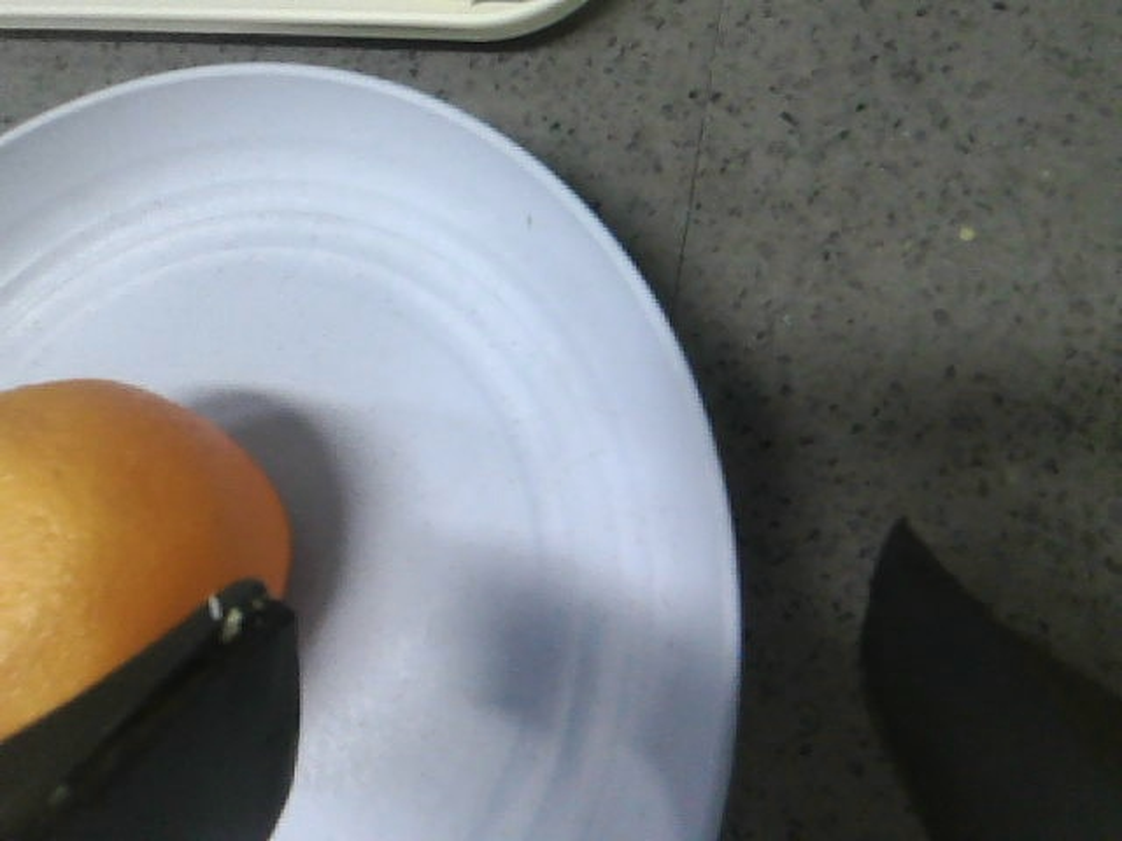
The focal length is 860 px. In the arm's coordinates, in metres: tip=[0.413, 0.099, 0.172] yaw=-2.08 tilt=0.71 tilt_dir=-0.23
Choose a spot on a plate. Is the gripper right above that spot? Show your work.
Plate: pixel (305, 253)
Spot straight below the gripper: (629, 647)
Offset right in the picture: about -0.072 m
Offset up in the picture: about 0.090 m
Picture right, in the arm's axes = (cos(yaw), sin(yaw)) = (cos(-2.08), sin(-2.08)) = (-0.487, -0.873)
Picture up, in the arm's axes = (-sin(yaw), cos(yaw)) = (0.873, -0.487)
Move = offset right * picture right + offset up * picture up = -0.072 * (-0.487, -0.873) + 0.090 * (0.873, -0.487) = (0.114, 0.019) m
Target = tip + move = (0.413, 0.099) + (0.114, 0.019) = (0.527, 0.118) m
Distance to move = sqrt(0.114^2 + 0.019^2) = 0.116 m
Lined up (within 0.02 m)? 0.116 >= 0.02, so no
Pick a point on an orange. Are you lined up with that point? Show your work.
Orange: pixel (134, 508)
Spot straight below the gripper: (629, 647)
Offset right in the picture: about -0.073 m
Offset up in the picture: about 0.022 m
Picture right, in the arm's axes = (cos(yaw), sin(yaw)) = (cos(-2.08), sin(-2.08)) = (-0.487, -0.873)
Picture up, in the arm's axes = (-sin(yaw), cos(yaw)) = (0.873, -0.487)
Move = offset right * picture right + offset up * picture up = -0.073 * (-0.487, -0.873) + 0.022 * (0.873, -0.487) = (0.055, 0.053) m
Target = tip + move = (0.413, 0.099) + (0.055, 0.053) = (0.468, 0.152) m
Distance to move = sqrt(0.055^2 + 0.053^2) = 0.076 m
Lined up (within 0.02 m)? 0.076 >= 0.02, so no
